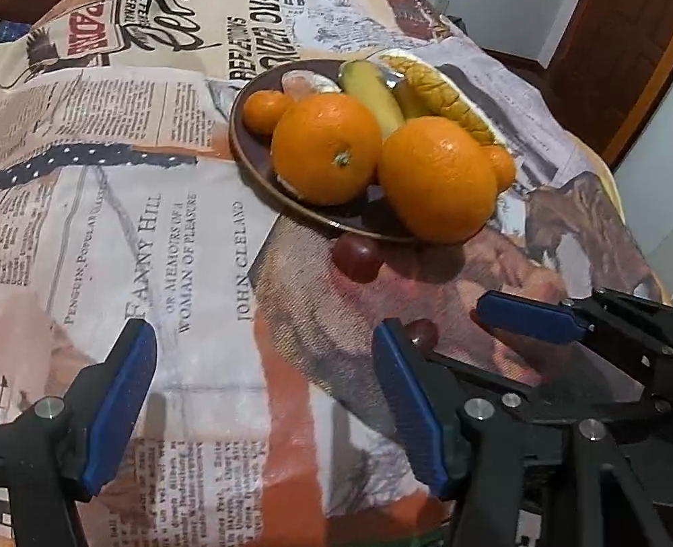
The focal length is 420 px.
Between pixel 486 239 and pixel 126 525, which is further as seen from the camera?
pixel 486 239

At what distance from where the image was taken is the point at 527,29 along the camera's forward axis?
1.876 metres

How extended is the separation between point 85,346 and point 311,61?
0.915 feet

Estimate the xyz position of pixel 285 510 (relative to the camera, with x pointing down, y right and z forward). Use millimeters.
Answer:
(93, -16, 143)

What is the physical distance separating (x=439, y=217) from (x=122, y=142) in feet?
0.614

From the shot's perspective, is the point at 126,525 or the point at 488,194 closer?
the point at 126,525

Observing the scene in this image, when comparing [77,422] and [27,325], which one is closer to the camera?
[77,422]

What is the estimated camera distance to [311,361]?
178mm

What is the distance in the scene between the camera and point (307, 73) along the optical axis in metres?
0.291

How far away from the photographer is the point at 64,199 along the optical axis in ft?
0.598

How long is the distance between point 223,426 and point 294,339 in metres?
0.051

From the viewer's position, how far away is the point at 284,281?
20.1cm

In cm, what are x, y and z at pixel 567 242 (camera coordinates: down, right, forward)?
(-1.8, 18.0, 28.4)

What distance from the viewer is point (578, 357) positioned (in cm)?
21.7

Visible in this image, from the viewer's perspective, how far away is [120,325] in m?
0.161

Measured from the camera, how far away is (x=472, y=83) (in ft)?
1.329

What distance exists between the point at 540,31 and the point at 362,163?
2465mm

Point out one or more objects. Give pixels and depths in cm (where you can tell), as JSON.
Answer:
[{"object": "corn cob", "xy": [447, 103], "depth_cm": 25.3}, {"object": "dark plate", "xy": [320, 218], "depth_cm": 21.8}, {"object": "banana", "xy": [371, 98]}]
